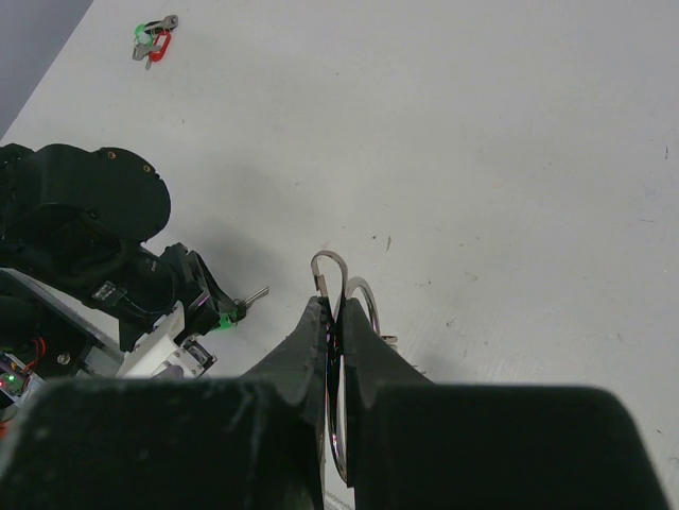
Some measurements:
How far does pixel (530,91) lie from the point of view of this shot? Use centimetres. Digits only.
42.1
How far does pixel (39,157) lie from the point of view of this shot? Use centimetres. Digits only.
21.6
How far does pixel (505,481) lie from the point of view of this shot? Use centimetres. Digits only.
3.0
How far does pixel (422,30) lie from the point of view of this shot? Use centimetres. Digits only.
47.4
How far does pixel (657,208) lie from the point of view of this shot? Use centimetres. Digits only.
36.2
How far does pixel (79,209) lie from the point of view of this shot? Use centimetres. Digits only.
21.5
